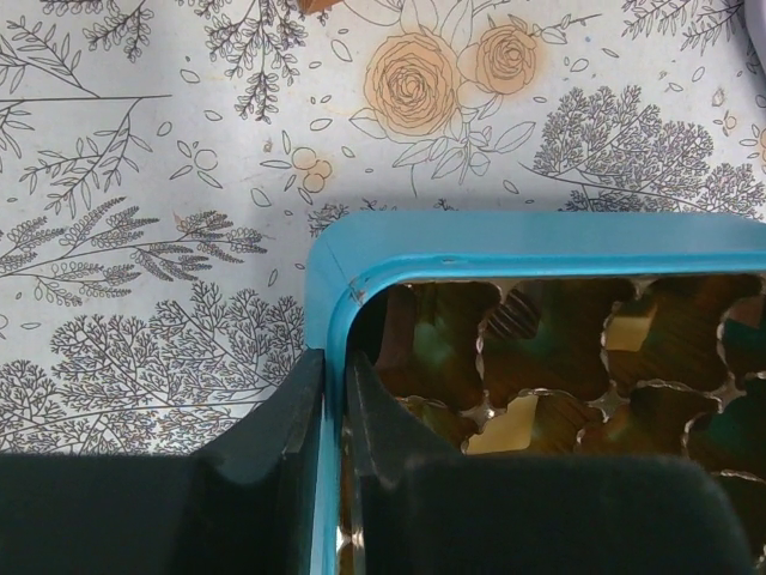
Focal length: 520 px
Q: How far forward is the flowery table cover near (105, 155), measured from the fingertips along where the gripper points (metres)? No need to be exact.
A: 0.07
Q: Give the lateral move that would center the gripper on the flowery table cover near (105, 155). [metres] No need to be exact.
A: 0.08 to the left
